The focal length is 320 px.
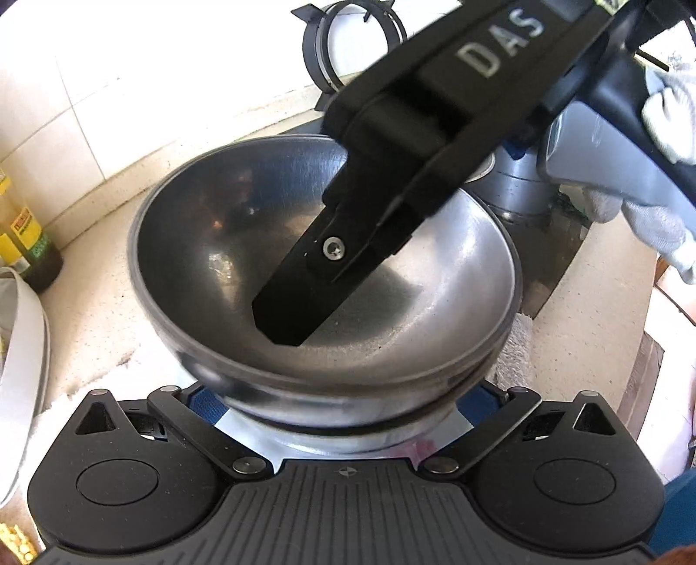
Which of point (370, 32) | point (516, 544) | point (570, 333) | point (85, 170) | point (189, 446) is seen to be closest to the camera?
point (516, 544)

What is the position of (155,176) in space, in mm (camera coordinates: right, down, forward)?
(-263, -163, 371)

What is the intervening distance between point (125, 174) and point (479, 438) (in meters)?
0.528

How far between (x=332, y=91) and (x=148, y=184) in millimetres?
334

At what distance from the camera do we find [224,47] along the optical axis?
0.370 m

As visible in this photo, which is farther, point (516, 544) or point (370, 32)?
point (370, 32)

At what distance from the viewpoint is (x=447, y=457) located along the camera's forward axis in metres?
0.062

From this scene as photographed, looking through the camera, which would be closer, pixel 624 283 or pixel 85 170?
pixel 624 283

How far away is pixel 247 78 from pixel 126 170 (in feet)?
0.799

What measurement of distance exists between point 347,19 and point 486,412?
26.18 inches

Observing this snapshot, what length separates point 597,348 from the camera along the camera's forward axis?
0.593 feet

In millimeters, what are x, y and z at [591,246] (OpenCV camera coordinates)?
(230, -45, 241)

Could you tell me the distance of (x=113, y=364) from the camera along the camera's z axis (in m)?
0.195

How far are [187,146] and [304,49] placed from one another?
24.0 centimetres

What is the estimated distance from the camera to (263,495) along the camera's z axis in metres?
0.050

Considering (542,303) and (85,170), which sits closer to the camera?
(542,303)

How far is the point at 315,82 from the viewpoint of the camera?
47.4 centimetres

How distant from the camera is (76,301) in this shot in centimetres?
24.3

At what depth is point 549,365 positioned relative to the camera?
180 mm

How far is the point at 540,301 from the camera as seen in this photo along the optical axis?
210 mm

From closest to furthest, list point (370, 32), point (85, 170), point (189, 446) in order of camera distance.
point (189, 446) → point (85, 170) → point (370, 32)

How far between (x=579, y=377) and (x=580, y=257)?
0.119 m

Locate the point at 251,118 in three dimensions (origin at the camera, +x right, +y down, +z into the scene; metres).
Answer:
(-0.155, -0.286, 0.459)
